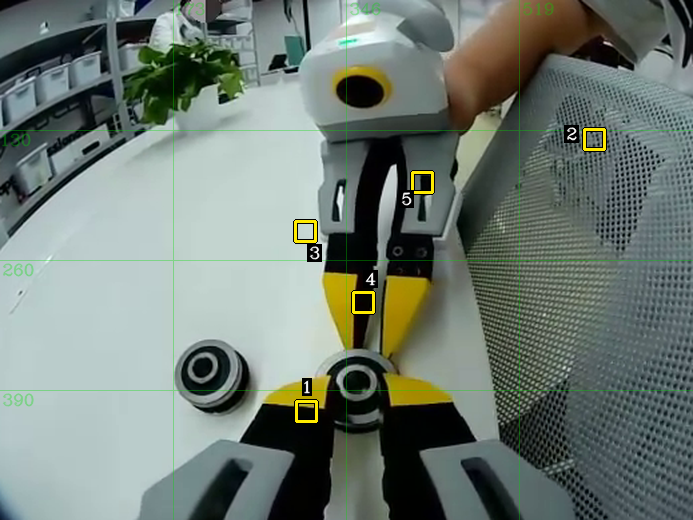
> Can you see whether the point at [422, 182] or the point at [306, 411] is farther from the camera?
point at [422, 182]
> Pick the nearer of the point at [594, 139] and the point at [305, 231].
point at [594, 139]
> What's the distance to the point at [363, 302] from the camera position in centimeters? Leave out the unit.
15.4
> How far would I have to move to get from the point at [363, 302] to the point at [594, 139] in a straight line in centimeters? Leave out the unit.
19.4
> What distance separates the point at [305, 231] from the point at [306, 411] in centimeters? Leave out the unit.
18.4
